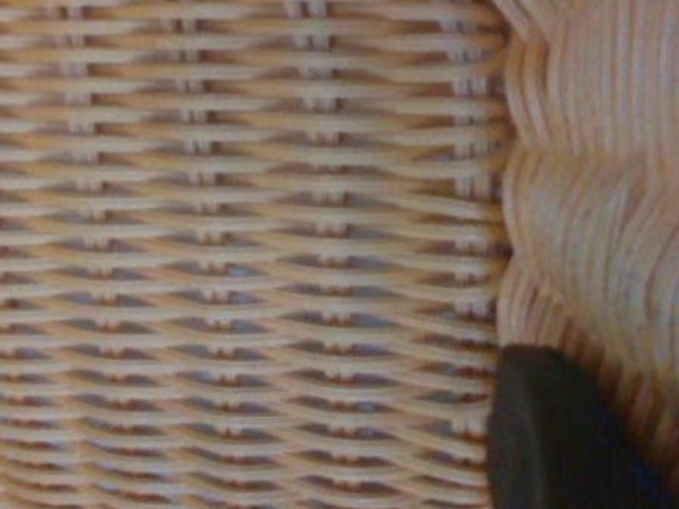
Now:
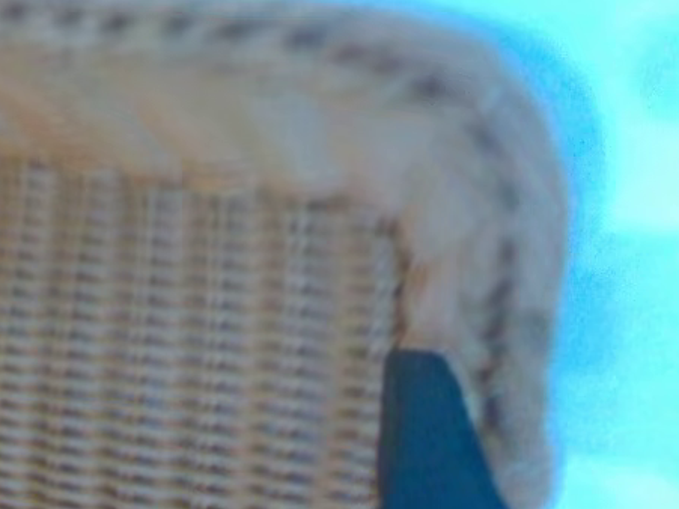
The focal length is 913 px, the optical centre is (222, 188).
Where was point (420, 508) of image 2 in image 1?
on the gripper
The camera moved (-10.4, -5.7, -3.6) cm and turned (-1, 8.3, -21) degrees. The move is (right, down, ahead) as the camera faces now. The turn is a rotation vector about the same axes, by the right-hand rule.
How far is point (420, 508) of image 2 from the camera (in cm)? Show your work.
Match in image 1: it moves with the camera, so can't triangulate
Depth ≈ 8.7 cm
